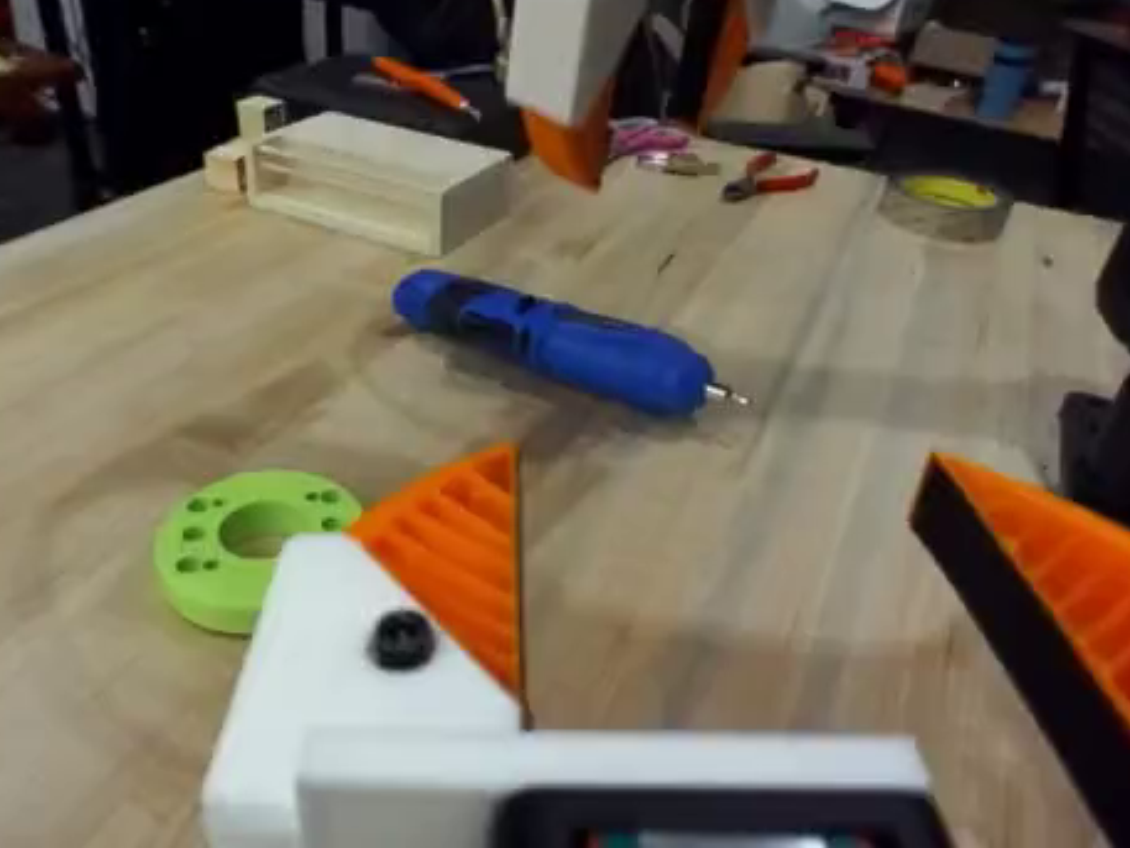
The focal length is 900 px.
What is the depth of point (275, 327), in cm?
57.3
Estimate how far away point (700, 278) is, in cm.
67.7
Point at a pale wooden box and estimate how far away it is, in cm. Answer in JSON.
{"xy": [372, 181], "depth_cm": 69.9}
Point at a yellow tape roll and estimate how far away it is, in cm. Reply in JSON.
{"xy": [948, 201], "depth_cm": 77.8}
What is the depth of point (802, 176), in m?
0.854
